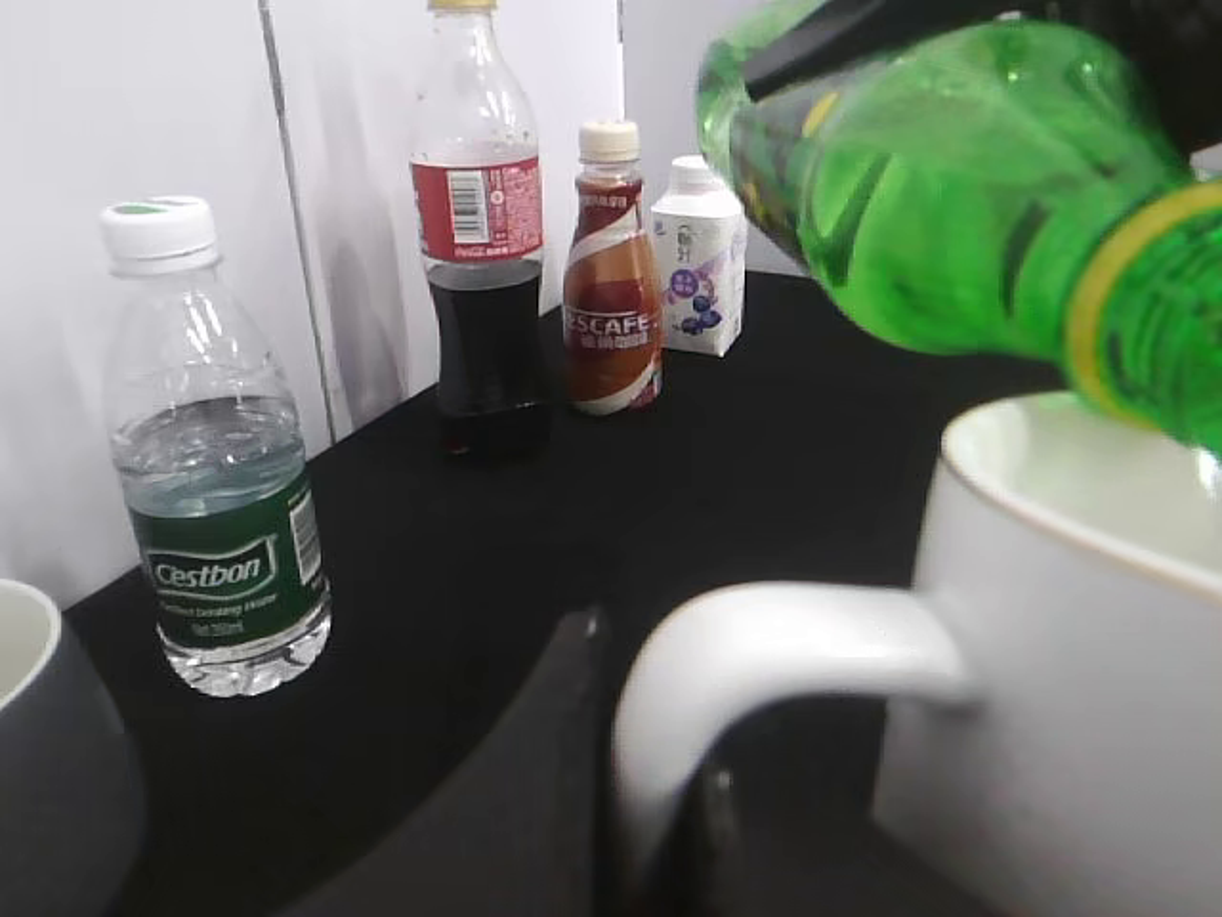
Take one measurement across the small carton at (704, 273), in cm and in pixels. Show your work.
Physical span ≈ 13.5 cm
Edge pixels: (690, 154), (714, 356)
Apparent span = √((714 - 690)² + (356 - 154)²) = 203 px
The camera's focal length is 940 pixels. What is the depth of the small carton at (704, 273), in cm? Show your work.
Distance = focal length × physical span / apparent span = 940 × 13.5 / 203 = 62.5 cm
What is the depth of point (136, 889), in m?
0.268
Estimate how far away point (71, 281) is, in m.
0.372
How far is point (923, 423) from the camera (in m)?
0.536
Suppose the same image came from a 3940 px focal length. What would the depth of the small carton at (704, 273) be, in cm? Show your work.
Distance = focal length × physical span / apparent span = 3940 × 13.5 / 203 = 262.0 cm
